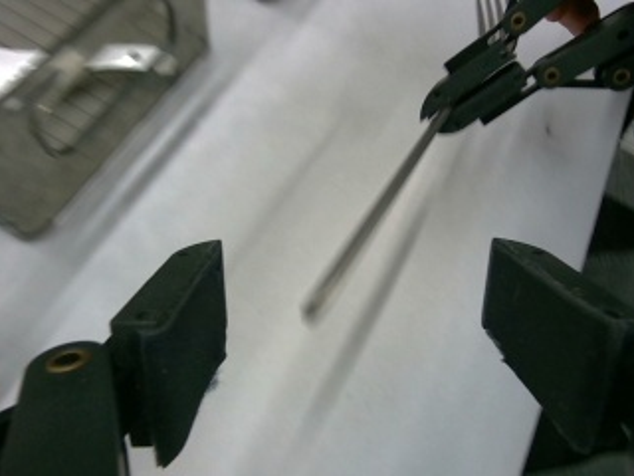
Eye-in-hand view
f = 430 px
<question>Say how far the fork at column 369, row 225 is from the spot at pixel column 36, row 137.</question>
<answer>The distance of the fork at column 369, row 225 from the spot at pixel column 36, row 137 is about 15.2 cm.</answer>
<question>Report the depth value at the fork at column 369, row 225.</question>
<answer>In camera coordinates, the fork at column 369, row 225 has a depth of 22.7 cm.</answer>
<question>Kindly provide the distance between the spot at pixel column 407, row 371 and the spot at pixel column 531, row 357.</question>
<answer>The estimated distance from the spot at pixel column 531, row 357 to the spot at pixel column 407, row 371 is 13.0 cm.</answer>
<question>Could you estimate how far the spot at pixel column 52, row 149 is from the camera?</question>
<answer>The estimated depth of the spot at pixel column 52, row 149 from the camera is 17.7 cm.</answer>
